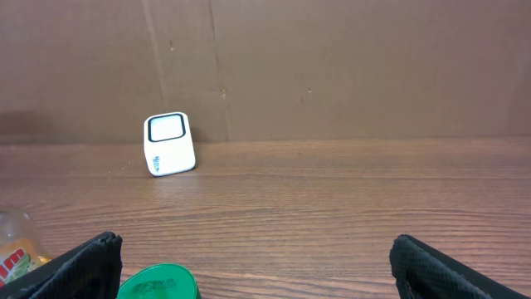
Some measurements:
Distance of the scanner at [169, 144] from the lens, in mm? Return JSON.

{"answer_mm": 513}

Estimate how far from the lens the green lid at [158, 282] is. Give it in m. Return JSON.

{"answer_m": 0.207}

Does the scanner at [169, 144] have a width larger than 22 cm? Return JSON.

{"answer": false}

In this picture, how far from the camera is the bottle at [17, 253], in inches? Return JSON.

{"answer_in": 8.8}

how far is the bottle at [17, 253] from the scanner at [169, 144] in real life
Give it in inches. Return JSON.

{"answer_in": 12.1}

